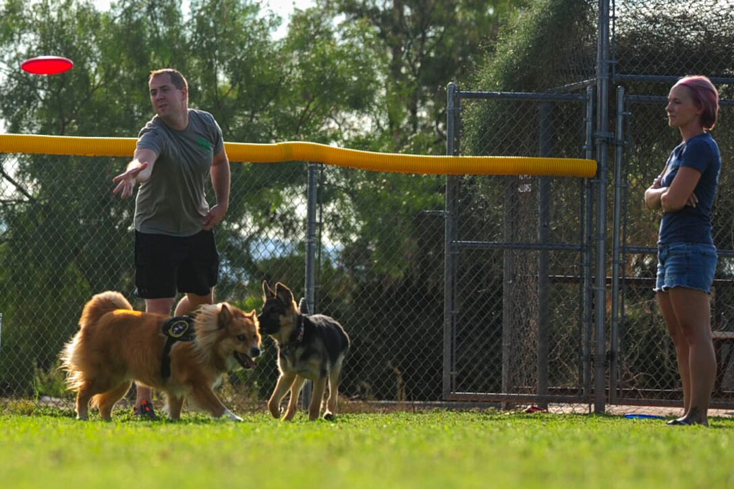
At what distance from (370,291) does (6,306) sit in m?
7.29

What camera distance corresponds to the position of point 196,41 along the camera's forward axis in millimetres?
47625

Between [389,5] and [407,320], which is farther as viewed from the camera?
[389,5]

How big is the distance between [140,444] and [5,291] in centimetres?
1373

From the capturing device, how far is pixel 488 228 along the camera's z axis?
805 inches

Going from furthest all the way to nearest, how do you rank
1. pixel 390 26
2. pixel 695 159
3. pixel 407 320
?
pixel 390 26 → pixel 407 320 → pixel 695 159

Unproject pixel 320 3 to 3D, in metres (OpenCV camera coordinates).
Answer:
(-1.35, -7.04, 64.00)

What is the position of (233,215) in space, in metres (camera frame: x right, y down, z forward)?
(-1.45, -0.31, 23.75)

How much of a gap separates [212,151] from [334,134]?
114 ft

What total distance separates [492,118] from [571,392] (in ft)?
10.4

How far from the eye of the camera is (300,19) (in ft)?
175

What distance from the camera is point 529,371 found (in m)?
19.5

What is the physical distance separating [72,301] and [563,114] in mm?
6481

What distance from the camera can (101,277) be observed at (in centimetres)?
2339

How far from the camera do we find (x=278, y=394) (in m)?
16.0

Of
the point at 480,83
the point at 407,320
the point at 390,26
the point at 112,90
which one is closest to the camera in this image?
the point at 480,83

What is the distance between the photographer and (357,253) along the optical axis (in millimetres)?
27016

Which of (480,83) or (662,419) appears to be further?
(480,83)

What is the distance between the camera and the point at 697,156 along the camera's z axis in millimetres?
13937

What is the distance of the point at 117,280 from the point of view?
82.6ft

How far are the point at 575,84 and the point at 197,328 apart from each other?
6.51 m

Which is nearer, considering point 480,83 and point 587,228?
point 587,228

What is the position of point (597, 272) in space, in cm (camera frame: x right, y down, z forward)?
(194, 24, 1842)
